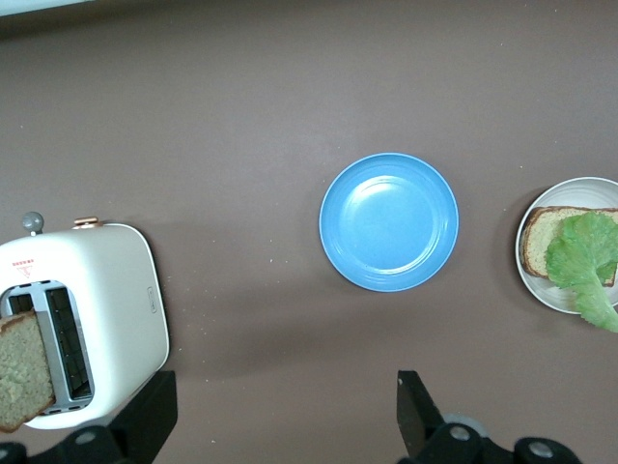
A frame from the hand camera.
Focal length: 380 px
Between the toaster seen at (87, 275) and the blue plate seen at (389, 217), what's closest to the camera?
the toaster

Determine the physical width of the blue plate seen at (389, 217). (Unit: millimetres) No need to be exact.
198 millimetres

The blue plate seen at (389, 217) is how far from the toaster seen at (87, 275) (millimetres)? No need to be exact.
392 millimetres

